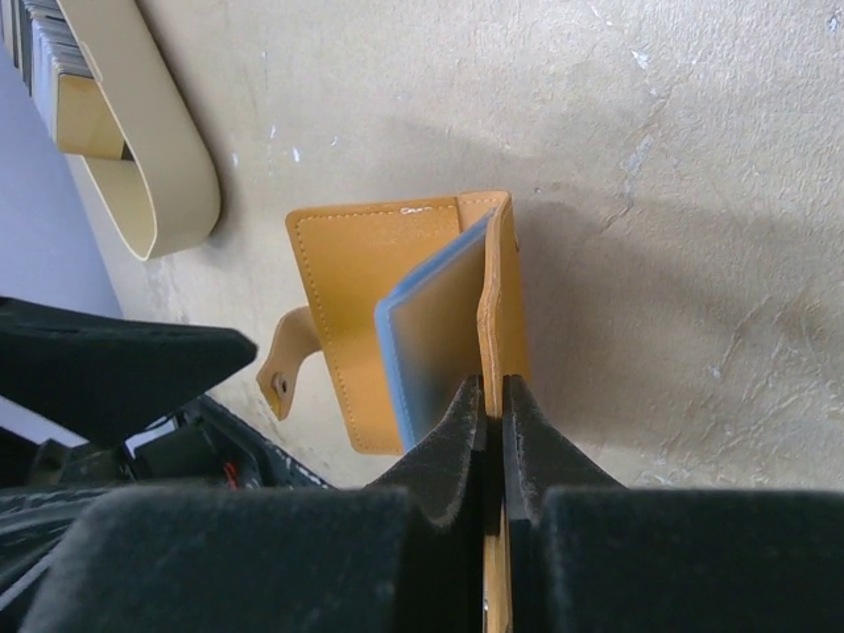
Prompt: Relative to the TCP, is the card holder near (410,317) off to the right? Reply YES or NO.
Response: NO

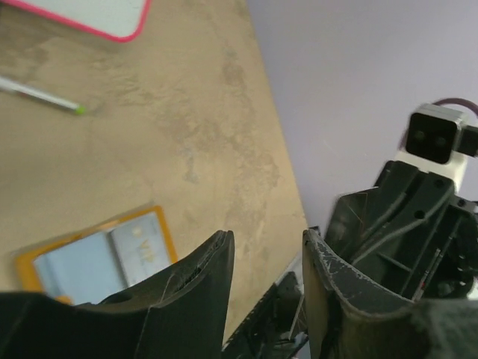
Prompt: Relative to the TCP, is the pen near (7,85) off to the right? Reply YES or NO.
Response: NO

